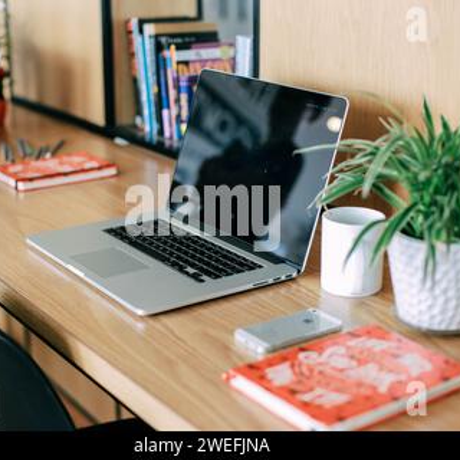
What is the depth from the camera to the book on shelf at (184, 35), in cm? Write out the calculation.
Opposite edges: (170, 18), (170, 139)
Actual size parallel to the image plane ≈ 27.2 cm
Apparent size = 139 - 18 = 121 px
Focal length ≈ 870 px
Distance from the camera = focal length × actual size / apparent size = 870 × 27.2 / 121 = 195.6 cm
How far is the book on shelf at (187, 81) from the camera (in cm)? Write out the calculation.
Opposite edges: (177, 48), (177, 138)
Actual size parallel to the image plane ≈ 20.0 cm
Apparent size = 138 - 48 = 90 px
Distance from the camera = focal length × actual size / apparent size = 870 × 20.0 / 90 = 193.3 cm
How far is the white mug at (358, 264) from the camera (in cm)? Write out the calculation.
Opposite edges: (352, 206), (352, 297)
Actual size parallel to the image plane ≈ 12.3 cm
Apparent size = 297 - 206 = 91 px
Distance from the camera = focal length × actual size / apparent size = 870 × 12.3 / 91 = 117.6 cm
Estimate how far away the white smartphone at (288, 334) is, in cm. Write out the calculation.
Opposite edges: (238, 345), (336, 317)
Actual size parallel to the image plane ≈ 12.4 cm
Apparent size = √((336 - 238)² + (345 - 317)²) = 102 px
Distance from the camera = focal length × actual size / apparent size = 870 × 12.4 / 102 = 105.8 cm
